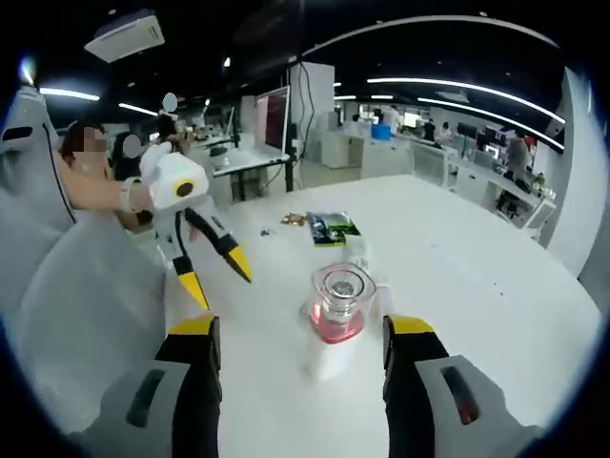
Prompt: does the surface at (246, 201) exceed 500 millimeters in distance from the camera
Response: Yes

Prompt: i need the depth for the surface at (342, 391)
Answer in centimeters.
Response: 18.2 centimeters

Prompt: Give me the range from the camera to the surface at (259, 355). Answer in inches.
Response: 9.0 inches

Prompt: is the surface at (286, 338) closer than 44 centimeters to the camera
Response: Yes

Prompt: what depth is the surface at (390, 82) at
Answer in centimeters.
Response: 391.6 centimeters

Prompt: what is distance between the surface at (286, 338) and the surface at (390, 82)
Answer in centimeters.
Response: 594.3 centimeters

